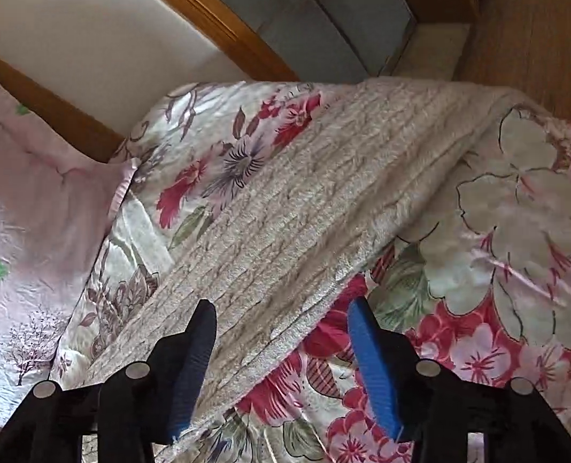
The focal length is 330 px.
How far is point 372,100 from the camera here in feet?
0.577

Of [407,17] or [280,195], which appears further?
[407,17]

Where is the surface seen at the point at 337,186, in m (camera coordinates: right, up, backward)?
(0.026, 0.023, -0.163)

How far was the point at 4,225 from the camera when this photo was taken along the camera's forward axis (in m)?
0.234

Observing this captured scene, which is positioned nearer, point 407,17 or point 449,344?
point 449,344

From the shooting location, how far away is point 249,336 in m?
0.157

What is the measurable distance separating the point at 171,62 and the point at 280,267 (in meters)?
0.397

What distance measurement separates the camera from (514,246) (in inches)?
3.97

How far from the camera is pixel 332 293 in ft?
0.464

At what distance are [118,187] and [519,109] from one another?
0.386 meters

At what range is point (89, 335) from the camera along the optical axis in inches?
11.10

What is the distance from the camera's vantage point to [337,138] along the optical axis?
0.178m

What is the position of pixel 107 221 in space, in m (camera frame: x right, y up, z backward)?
(-0.208, 0.010, -0.345)

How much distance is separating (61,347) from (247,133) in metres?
0.332

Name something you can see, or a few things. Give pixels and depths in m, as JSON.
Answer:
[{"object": "satin bedspread", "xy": [550, 261], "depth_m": 0.090}]

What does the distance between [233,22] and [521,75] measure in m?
0.957

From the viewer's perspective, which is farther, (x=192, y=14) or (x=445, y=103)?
(x=192, y=14)

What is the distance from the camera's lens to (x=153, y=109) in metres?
0.384
